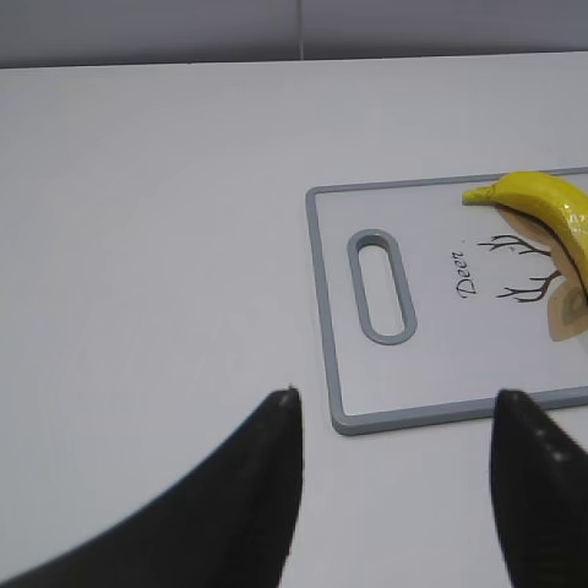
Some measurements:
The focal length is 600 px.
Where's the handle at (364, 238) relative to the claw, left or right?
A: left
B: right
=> A
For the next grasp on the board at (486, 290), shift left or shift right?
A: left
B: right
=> B
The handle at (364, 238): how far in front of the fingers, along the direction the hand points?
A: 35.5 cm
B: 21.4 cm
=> A
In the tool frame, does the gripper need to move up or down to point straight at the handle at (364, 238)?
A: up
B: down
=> B
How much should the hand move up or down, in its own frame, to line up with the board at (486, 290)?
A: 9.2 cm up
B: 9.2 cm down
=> B
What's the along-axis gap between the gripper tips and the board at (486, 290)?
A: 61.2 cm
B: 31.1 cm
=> B
